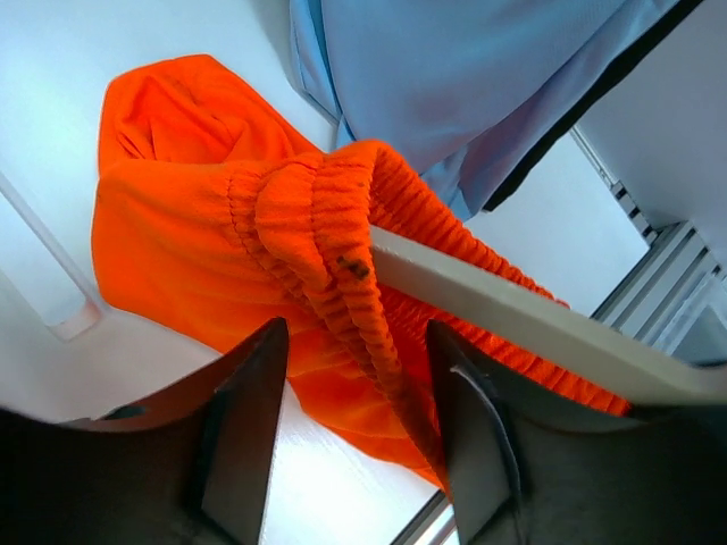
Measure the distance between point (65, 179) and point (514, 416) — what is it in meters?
0.358

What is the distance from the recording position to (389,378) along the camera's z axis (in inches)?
4.86

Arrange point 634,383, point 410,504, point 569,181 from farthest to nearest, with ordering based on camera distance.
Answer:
point 569,181 → point 410,504 → point 634,383

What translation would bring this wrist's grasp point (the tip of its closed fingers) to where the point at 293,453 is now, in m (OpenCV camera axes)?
(-0.053, 0.116, 0.189)

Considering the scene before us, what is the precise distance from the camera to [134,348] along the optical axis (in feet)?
1.026

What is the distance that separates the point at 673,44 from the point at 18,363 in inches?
26.03

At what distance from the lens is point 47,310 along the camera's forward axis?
0.283 meters

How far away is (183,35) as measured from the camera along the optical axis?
0.375m

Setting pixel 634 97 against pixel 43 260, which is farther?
pixel 634 97

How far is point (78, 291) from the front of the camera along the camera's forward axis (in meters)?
0.290

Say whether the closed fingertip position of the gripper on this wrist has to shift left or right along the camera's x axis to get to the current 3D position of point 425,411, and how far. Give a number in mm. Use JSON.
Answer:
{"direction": "right", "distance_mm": 20}

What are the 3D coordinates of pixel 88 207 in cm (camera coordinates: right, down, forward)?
(-20.3, -5.1, 32.1)

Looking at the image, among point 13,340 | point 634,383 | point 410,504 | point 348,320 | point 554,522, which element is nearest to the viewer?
point 554,522

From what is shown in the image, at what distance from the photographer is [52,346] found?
0.295 metres

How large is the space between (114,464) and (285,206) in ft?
0.257

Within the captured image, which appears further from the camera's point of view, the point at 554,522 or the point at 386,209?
the point at 386,209

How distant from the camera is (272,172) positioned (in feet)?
0.409

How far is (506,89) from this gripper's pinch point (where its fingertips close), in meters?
0.216

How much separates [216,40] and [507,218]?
324 millimetres

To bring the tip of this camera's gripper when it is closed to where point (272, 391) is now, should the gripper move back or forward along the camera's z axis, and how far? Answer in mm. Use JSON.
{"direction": "back", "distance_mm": 24}

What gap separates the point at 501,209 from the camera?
1.511ft

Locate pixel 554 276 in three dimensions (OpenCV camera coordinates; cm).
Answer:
(20.1, 0.0, 46.8)

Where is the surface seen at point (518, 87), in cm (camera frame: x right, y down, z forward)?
(9.7, -12.0, 27.9)

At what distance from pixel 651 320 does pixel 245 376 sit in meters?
0.534

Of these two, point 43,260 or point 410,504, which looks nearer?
point 43,260

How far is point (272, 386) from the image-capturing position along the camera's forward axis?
125 millimetres

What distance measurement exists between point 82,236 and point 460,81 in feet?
0.953
